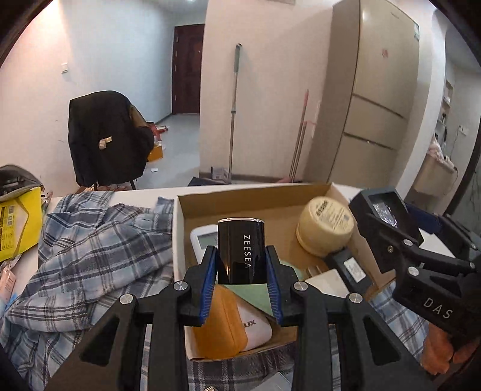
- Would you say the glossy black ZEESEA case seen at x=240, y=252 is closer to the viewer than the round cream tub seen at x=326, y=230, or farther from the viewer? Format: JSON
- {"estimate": "closer"}
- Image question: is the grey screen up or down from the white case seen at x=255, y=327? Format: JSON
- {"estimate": "up"}
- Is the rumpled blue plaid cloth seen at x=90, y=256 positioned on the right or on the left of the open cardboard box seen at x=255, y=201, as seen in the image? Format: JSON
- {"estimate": "left"}
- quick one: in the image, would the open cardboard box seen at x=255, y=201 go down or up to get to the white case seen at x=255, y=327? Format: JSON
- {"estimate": "down"}
